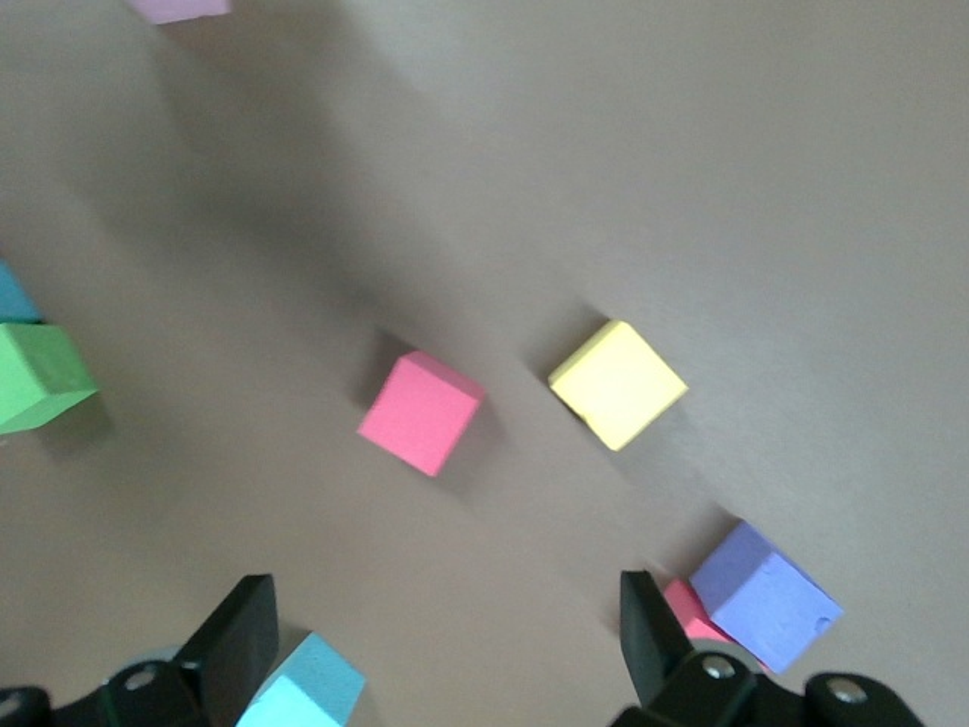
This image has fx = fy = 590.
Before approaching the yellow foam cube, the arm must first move 92 millimetres right and 25 millimetres up.
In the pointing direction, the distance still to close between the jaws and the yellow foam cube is 210 millimetres.
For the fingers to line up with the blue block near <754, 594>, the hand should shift 186 millimetres right.
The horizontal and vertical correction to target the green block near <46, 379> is 305 millimetres left and 20 millimetres up.
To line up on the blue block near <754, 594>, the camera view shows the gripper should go down.
